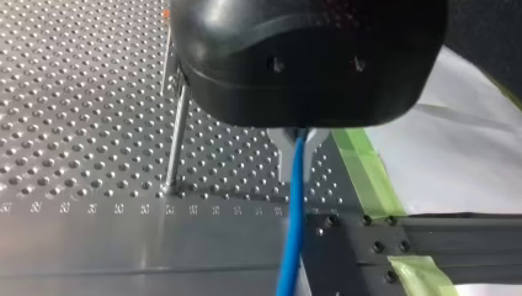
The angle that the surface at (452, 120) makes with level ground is 1 degree.
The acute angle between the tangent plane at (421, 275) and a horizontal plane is 5 degrees.
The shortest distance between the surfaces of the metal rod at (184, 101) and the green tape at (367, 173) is 19.1cm.
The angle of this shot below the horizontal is 42 degrees.
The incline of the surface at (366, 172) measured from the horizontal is 0 degrees.
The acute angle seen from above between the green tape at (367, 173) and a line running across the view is 80 degrees.
